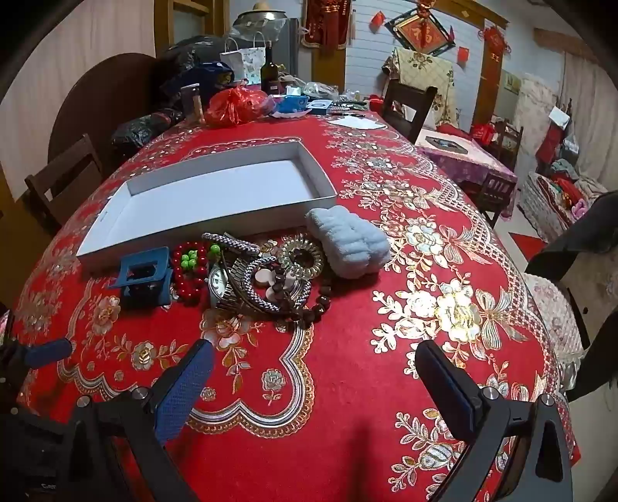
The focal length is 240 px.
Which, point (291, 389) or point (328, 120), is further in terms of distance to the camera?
point (328, 120)

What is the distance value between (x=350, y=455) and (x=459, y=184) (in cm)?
200.4

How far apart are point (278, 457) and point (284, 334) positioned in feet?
0.298

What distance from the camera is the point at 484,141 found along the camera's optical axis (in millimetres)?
2057

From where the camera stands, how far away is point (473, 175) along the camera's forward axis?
57.25 inches

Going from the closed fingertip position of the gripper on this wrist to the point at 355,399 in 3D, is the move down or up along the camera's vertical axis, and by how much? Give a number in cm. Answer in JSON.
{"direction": "down", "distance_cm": 4.7}

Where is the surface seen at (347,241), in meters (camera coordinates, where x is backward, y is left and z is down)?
(-0.190, -0.030, -0.026)

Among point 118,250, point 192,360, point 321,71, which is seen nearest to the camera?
point 192,360

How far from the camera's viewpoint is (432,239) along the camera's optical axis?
0.250m

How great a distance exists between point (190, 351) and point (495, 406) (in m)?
0.124

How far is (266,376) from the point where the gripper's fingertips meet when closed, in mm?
52

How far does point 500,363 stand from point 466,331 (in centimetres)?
4.7

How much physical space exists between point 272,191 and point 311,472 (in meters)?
0.314

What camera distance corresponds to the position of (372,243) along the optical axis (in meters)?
0.190

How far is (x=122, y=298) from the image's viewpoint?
18.3 centimetres

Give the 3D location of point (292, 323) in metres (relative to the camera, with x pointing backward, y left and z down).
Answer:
(-0.182, 0.014, 0.038)

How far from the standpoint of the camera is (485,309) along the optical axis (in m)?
0.185

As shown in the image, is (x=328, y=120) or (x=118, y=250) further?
(x=328, y=120)

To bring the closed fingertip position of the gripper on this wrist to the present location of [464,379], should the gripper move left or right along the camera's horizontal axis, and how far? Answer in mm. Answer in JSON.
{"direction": "right", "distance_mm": 57}

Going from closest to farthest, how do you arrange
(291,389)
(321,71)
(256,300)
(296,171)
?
(291,389), (256,300), (296,171), (321,71)

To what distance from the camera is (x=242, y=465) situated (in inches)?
4.32

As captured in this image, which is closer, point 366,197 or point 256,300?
point 256,300

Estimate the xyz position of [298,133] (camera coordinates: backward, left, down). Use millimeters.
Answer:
(-518, 30, -350)

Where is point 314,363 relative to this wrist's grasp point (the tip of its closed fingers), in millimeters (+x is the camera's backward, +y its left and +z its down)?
(-31, -2, 27)

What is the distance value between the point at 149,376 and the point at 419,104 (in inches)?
35.15

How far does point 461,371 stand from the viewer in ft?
0.249

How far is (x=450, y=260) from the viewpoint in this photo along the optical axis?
22.8 cm
